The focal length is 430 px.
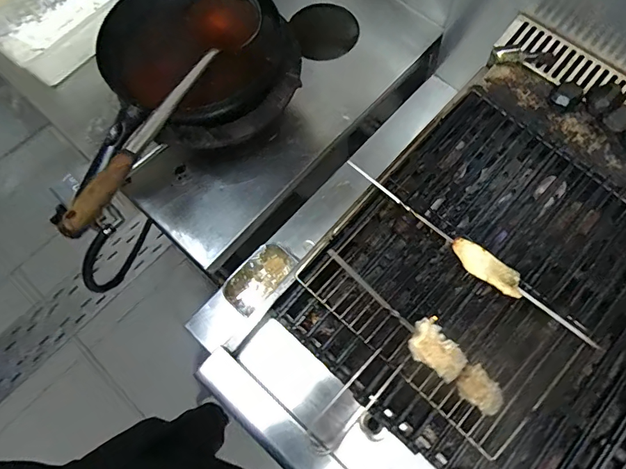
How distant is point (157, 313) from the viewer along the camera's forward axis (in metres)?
1.650

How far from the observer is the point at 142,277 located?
1.616 m

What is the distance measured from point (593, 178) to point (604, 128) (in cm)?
11.0

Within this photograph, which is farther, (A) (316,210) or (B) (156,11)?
(A) (316,210)

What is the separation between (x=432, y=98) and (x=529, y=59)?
322 mm

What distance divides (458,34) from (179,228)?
2.475 ft

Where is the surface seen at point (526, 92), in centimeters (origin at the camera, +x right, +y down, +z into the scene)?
(34.4, -23.0, 65.2)

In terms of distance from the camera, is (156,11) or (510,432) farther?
(156,11)

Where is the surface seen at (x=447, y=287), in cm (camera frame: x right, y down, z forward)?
(18.0, 6.9, 55.6)

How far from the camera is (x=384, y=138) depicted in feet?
3.143

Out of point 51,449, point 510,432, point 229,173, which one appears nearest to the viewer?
point 510,432

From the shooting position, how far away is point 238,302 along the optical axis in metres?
0.819

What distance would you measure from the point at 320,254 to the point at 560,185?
0.353 metres

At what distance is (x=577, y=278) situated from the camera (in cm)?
53.6

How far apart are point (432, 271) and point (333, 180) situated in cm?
40.6

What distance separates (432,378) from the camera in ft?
1.728

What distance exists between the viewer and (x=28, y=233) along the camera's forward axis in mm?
2117

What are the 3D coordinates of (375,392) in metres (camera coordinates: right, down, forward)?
(0.080, 0.196, 0.538)

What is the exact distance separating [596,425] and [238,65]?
710 millimetres

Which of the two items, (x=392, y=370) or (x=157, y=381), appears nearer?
(x=392, y=370)

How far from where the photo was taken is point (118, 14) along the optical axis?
2.376 feet

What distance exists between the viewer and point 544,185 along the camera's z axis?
1.887ft

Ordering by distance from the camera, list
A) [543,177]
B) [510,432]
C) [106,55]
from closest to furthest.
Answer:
[510,432]
[543,177]
[106,55]
